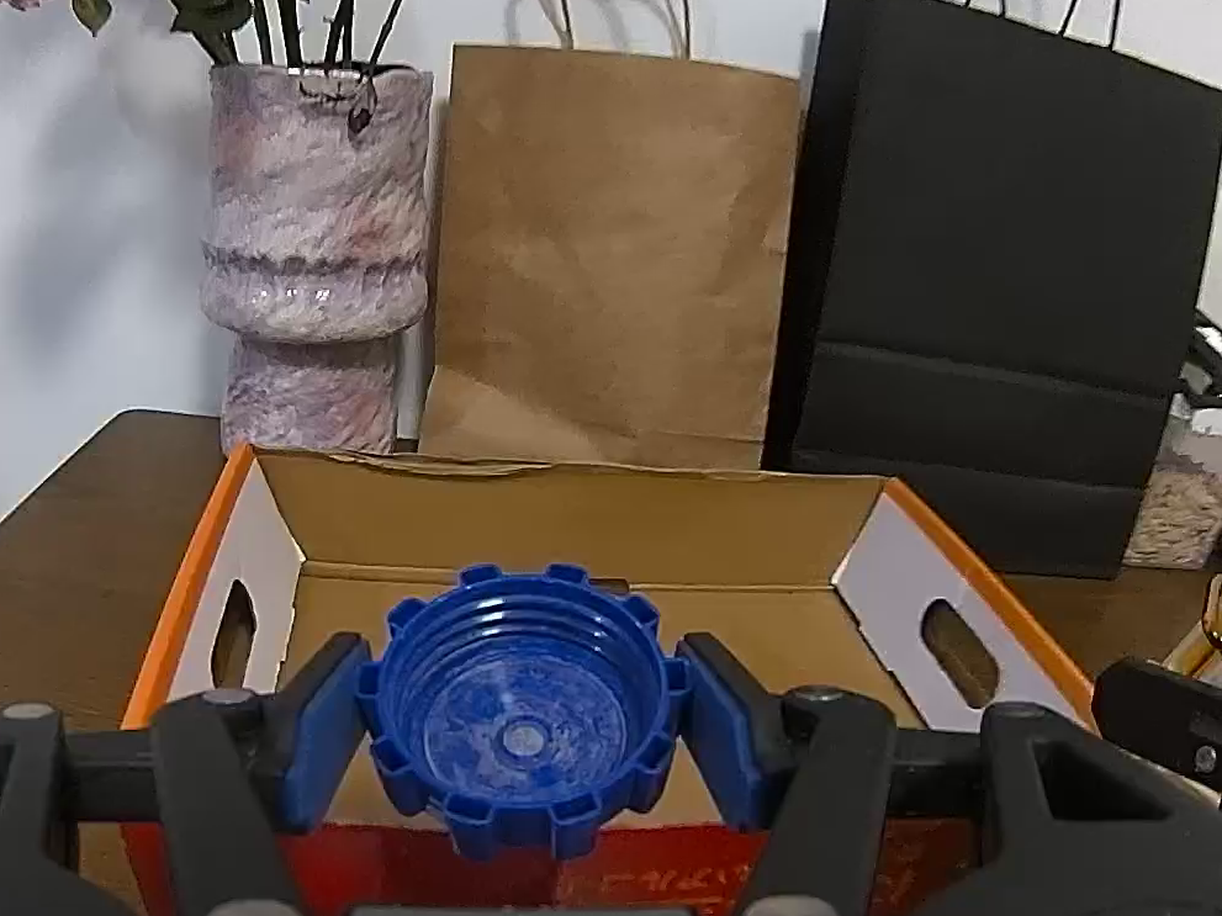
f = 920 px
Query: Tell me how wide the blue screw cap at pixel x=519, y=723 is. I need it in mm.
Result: Approximately 48 millimeters.
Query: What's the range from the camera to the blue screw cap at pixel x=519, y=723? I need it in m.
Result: I'd estimate 0.143 meters.
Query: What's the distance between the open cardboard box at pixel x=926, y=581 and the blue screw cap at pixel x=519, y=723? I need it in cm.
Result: approx 32.4 centimeters
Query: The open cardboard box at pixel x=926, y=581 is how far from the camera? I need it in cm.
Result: Somewhere near 40.3 centimeters.
